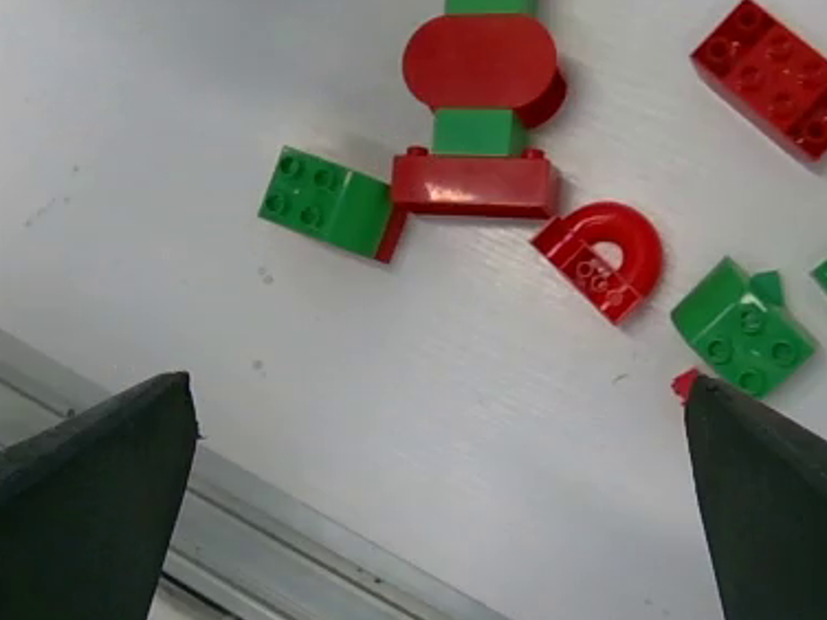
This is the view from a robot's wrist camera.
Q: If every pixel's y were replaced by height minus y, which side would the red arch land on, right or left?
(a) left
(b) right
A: b
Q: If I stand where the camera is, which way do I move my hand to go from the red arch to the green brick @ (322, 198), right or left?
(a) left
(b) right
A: a
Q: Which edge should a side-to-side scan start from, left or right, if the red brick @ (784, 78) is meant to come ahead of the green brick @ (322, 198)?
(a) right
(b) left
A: a
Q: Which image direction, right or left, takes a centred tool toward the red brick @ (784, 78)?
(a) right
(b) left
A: a
